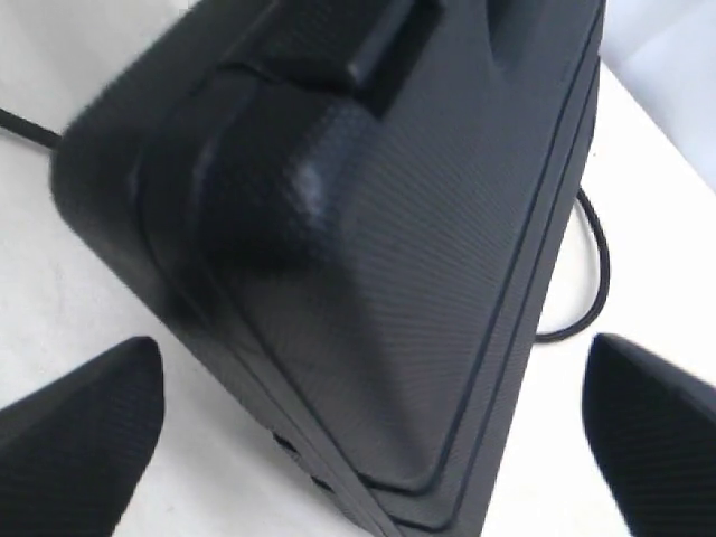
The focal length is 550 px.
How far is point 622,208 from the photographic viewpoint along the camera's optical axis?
1.341 ft

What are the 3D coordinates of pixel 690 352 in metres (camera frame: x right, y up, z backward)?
(0.228, -0.073, -0.380)

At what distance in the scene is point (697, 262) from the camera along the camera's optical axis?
0.421 meters

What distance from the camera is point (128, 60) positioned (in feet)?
0.956

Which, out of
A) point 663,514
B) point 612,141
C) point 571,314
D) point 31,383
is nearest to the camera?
point 663,514

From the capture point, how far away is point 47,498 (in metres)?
0.066

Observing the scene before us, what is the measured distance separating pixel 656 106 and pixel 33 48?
45.4cm

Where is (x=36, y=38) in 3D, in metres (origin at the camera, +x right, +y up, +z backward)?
(-0.159, 0.103, -0.275)

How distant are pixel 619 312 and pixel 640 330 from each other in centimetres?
1.9

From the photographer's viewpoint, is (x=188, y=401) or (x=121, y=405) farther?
(x=188, y=401)

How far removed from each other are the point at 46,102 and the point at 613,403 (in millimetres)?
274

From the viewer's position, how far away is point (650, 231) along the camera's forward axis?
1.352 ft

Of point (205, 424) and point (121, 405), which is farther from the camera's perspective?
point (205, 424)

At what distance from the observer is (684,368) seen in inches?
14.65

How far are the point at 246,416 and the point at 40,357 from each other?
88mm

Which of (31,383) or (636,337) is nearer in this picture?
(31,383)

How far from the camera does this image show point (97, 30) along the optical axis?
0.290 meters

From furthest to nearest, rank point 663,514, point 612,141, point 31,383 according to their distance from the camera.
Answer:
1. point 612,141
2. point 31,383
3. point 663,514

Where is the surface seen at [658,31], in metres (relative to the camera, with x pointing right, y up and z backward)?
(0.237, 0.169, -0.438)

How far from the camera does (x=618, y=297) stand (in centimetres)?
37.2

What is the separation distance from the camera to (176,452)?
0.106 metres

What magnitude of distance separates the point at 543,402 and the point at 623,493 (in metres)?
0.237

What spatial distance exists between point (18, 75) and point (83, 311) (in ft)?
0.396
